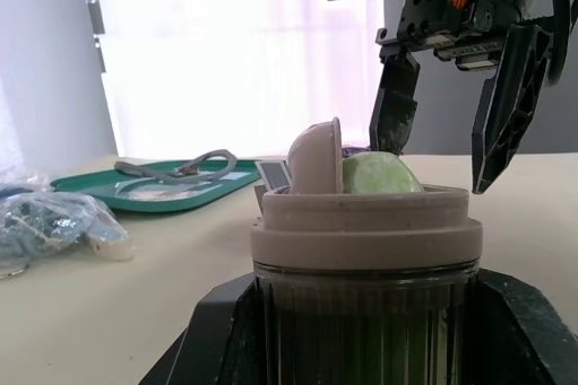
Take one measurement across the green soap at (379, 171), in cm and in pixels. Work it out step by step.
Actual span ≈ 1.4 cm
Endpoints: (343, 173), (411, 171)
Span in the image = √((411 − 343)² + (173 − 171)²) = 68 px
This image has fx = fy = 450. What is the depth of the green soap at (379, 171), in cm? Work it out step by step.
Depth = focal length × actual span ÷ span in the image = 450 × 1.4 ÷ 68 = 9.3 cm
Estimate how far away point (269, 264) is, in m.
0.077
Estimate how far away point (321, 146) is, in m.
0.085
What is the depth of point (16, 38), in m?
0.849
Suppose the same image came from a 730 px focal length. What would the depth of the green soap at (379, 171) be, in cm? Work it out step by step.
Depth = focal length × actual span ÷ span in the image = 730 × 1.4 ÷ 68 = 15.0 cm
